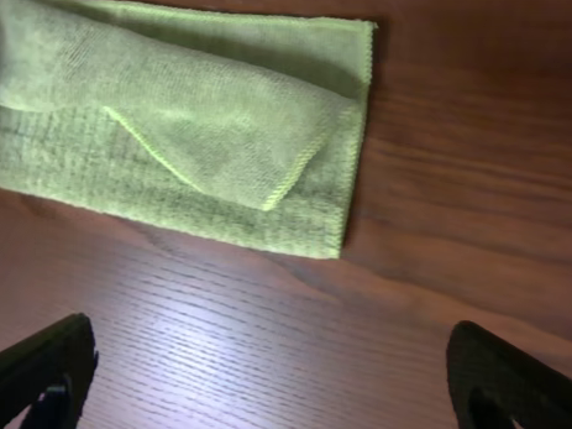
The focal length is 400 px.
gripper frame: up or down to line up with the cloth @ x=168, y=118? up
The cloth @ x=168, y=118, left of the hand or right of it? left
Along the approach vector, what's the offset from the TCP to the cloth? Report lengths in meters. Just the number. 0.150
